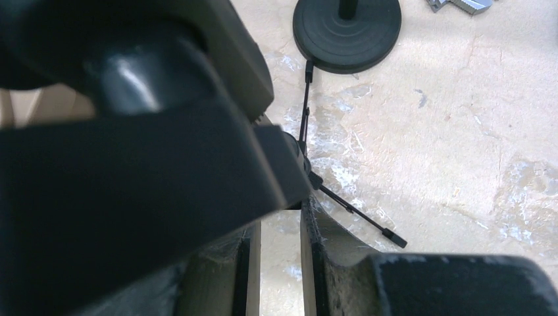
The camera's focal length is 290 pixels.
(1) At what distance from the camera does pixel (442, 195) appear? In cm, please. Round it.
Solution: Roughly 27 centimetres from the viewpoint.
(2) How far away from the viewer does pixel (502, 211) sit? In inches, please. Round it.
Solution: Roughly 10 inches.
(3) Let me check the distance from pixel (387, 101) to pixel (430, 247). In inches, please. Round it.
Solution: Close to 6 inches.
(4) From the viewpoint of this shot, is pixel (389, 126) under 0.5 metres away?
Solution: yep
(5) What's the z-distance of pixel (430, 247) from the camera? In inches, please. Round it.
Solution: 10 inches.
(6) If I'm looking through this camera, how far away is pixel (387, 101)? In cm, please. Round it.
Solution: 28 centimetres.
